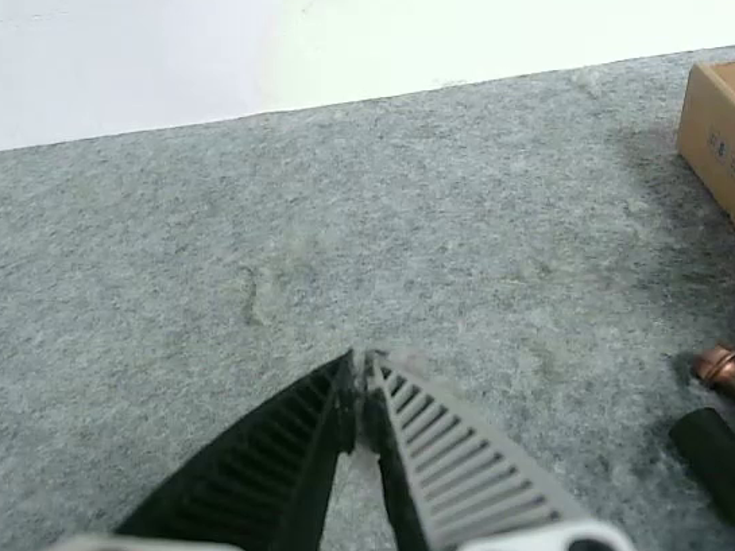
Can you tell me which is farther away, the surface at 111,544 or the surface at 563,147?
the surface at 563,147

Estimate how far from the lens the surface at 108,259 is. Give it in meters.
~0.363 m

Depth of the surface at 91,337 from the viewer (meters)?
~0.314 m

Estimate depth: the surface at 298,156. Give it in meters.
~0.414 m

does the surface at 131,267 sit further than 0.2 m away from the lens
yes

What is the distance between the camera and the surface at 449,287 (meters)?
~0.295 m

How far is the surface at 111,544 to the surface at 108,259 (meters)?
~0.316 m

